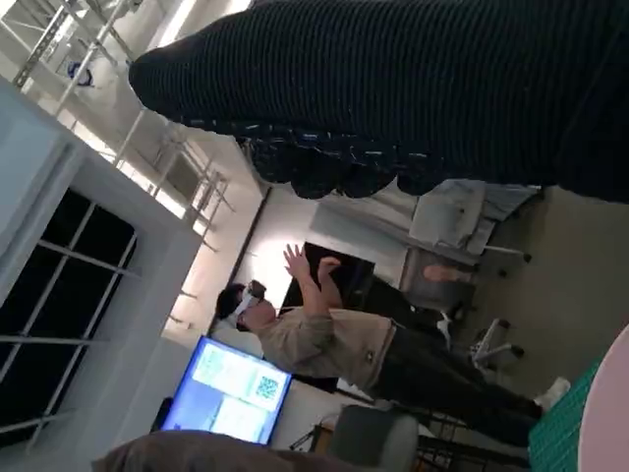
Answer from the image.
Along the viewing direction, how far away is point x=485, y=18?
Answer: 69mm
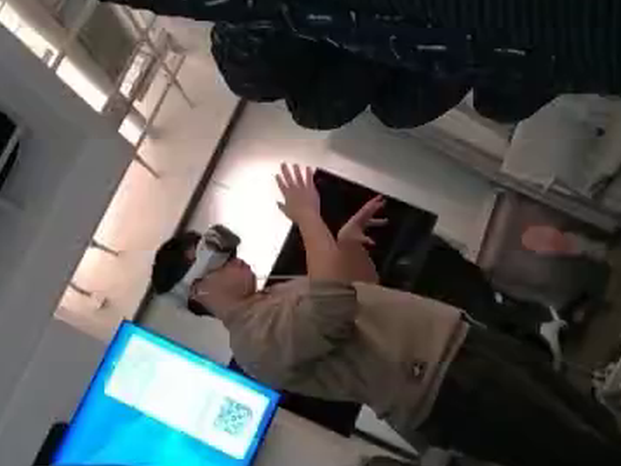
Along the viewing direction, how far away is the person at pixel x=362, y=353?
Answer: 1370mm
